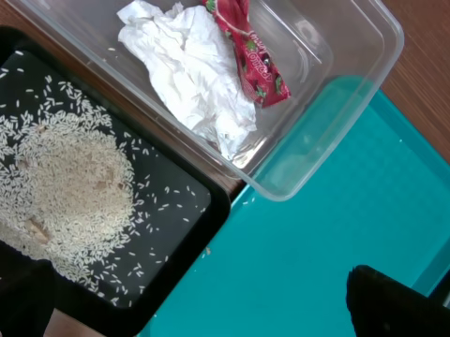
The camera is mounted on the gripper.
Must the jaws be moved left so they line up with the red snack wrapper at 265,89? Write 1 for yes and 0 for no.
0
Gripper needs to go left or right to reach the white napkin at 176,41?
From what I can see, left.
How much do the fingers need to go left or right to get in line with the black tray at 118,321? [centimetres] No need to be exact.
Roughly 9 cm to the left.
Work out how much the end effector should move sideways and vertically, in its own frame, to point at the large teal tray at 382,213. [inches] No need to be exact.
It's 9 in to the right and 6 in down in the gripper's frame.
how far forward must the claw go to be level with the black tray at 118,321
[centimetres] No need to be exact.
Approximately 15 cm.
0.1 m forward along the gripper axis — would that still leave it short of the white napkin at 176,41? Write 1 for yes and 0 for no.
1
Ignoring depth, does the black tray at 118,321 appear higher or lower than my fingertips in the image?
In the image, the black tray at 118,321 appears lower than the fingertips.
